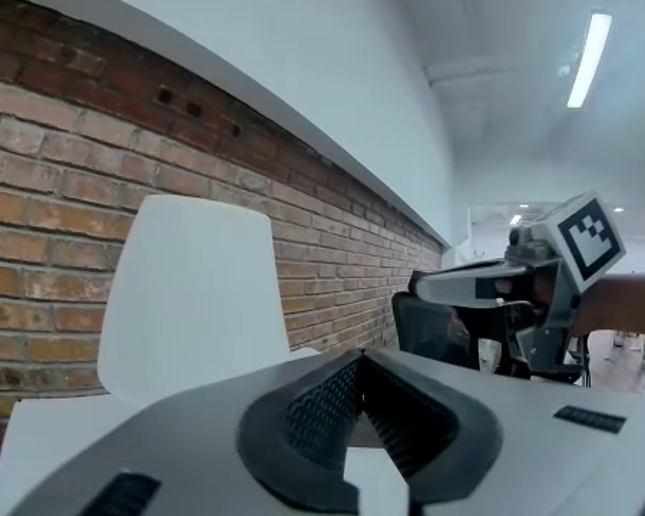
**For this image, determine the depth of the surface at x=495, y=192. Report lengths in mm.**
2314 mm

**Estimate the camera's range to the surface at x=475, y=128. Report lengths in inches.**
87.6 in

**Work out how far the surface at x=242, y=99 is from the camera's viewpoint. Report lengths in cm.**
45.4 cm

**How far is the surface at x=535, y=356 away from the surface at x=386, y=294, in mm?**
1218 mm

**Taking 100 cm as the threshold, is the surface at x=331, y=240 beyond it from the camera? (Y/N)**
N

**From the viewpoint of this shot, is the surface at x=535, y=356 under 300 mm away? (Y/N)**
Y

